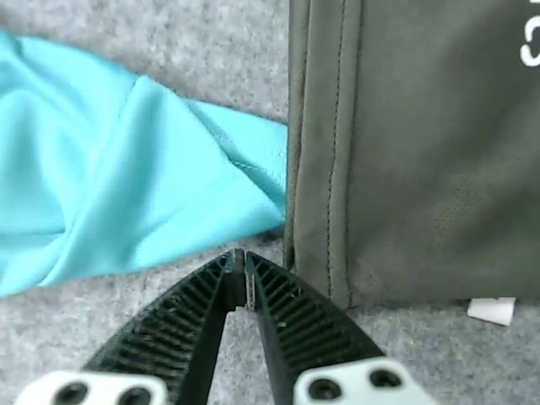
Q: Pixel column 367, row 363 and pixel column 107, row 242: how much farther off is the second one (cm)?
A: 4.2
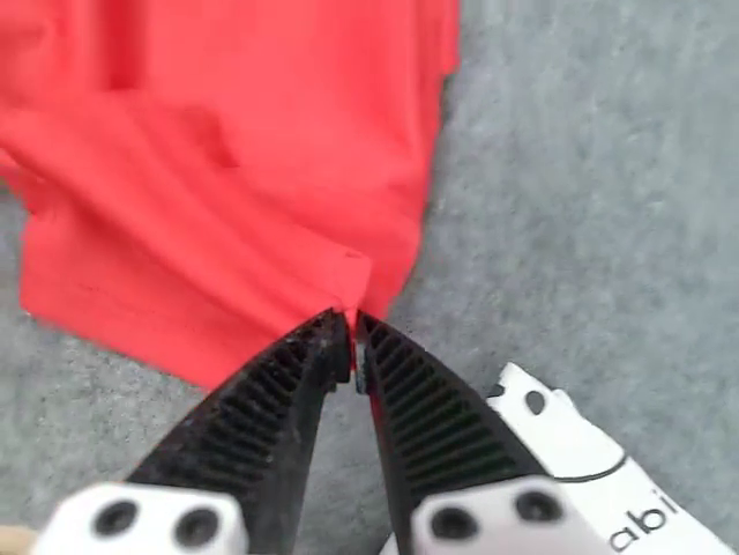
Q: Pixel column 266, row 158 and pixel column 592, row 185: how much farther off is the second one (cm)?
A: 6.1
